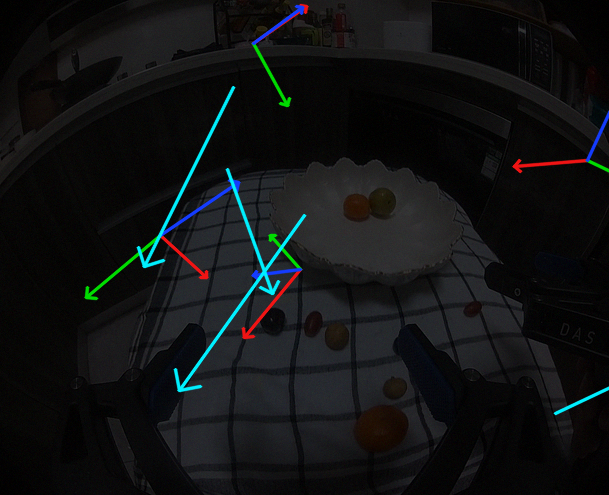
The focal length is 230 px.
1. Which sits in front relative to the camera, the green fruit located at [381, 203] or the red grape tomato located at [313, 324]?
The red grape tomato.
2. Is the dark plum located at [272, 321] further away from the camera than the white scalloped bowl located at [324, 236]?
No.
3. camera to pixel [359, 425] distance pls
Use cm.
15.5 cm.
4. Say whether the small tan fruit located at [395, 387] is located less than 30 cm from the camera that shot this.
Yes.
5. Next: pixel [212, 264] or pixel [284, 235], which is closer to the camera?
Pixel [284, 235].
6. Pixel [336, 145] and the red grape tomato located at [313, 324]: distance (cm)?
85.5 cm.
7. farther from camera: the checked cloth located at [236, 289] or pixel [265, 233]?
Pixel [265, 233].
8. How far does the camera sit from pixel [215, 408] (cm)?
18.5 cm.
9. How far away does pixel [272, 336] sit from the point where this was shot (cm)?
24.8 cm.
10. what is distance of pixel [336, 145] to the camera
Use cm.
89.0 cm.
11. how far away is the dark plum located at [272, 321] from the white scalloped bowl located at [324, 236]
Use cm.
16.5 cm.
